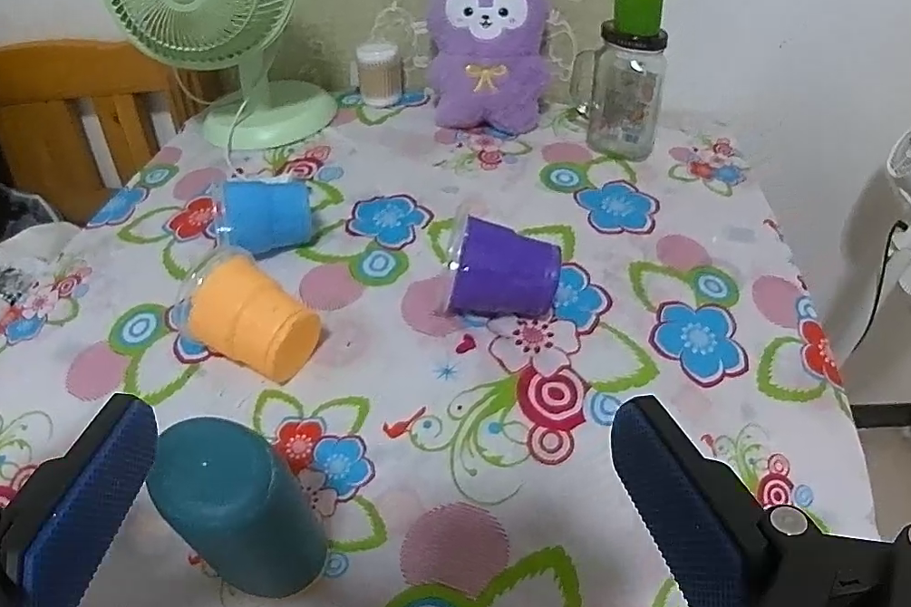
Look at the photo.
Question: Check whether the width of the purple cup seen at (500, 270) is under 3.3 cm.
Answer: nope

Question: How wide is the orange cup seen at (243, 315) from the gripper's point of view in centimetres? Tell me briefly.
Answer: 6.1 cm, roughly.

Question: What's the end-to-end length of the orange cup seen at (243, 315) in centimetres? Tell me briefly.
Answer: 9.6 cm.

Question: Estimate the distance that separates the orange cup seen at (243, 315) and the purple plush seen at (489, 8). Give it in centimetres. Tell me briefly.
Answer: roughly 43.1 cm

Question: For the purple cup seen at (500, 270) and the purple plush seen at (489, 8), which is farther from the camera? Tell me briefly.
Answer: Farther: the purple plush

